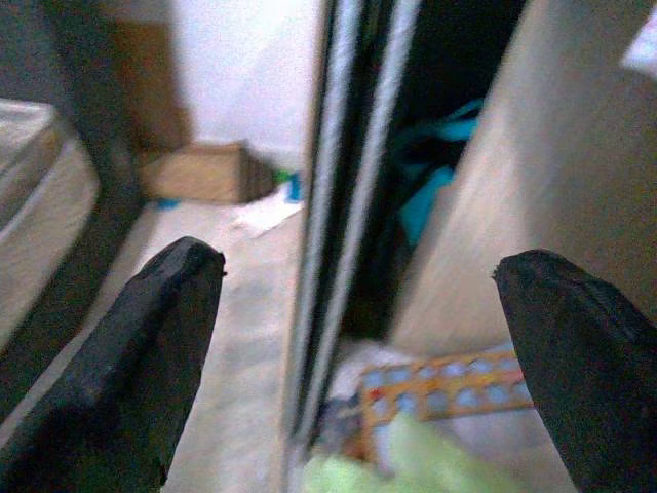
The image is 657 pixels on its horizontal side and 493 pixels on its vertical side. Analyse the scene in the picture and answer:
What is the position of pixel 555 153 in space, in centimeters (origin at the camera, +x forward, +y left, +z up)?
(36.2, -19.9, 7.6)

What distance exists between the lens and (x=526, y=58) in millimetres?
312

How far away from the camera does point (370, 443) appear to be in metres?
0.472

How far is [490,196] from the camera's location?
402 mm

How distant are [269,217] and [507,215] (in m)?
0.844

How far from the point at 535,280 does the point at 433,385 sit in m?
0.493

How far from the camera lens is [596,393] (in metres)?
0.068

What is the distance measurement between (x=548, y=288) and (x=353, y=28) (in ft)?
0.678

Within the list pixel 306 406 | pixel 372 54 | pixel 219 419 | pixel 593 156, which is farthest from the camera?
pixel 219 419

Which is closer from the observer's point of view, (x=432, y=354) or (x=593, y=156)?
(x=593, y=156)

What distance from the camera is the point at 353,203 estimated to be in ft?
1.046

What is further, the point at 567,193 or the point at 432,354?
the point at 432,354

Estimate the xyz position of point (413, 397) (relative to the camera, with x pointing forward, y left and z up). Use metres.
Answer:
(0.523, -0.107, -0.197)

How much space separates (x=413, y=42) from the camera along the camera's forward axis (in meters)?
0.229

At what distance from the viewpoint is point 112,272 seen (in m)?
0.998

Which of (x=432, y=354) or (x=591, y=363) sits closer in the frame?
(x=591, y=363)

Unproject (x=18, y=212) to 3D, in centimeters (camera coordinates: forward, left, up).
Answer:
(68.7, 51.1, 4.8)

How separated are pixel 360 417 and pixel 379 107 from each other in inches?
17.70

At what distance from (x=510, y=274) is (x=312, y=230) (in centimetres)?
28.6

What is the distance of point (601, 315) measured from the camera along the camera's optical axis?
6.9 centimetres

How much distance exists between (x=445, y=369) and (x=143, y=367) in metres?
0.546

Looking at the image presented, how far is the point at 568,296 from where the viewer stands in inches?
2.93

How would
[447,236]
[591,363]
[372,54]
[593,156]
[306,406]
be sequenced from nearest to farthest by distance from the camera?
1. [591,363]
2. [372,54]
3. [593,156]
4. [447,236]
5. [306,406]
